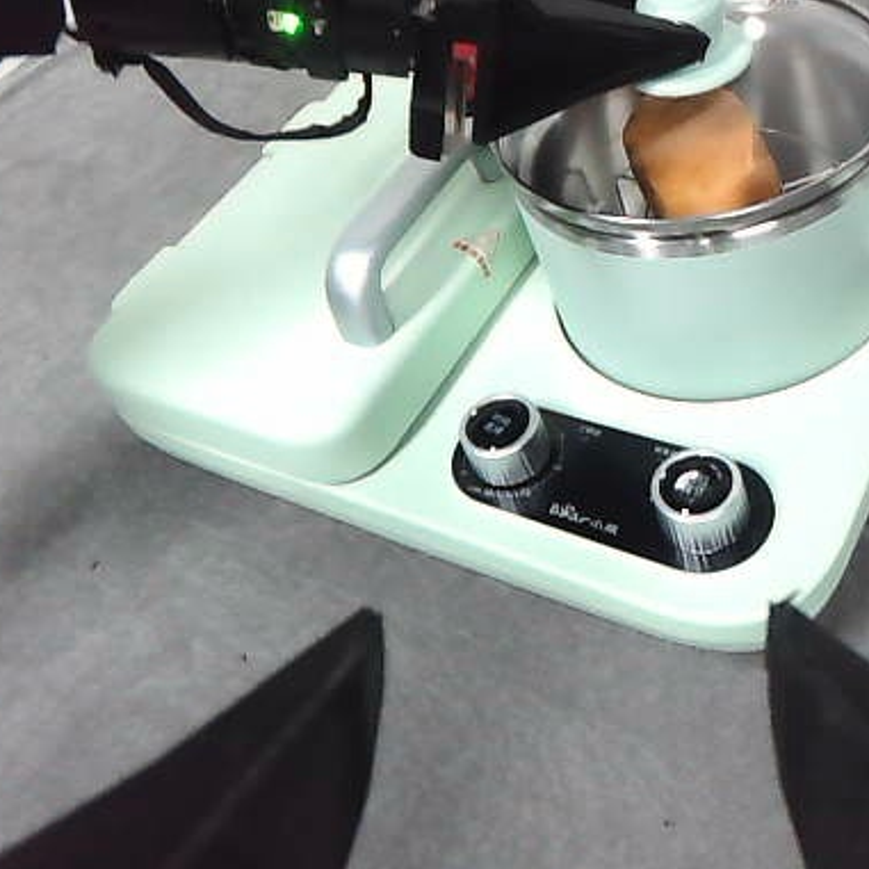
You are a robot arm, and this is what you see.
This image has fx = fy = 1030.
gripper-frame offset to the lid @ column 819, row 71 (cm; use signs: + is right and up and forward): [9.9, 4.3, 32.2]
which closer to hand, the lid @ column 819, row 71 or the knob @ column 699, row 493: knob
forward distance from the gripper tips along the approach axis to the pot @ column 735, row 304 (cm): 24.8
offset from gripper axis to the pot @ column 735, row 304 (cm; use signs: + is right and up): [5.9, -3.1]
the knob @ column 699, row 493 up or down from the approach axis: down
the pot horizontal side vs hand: right
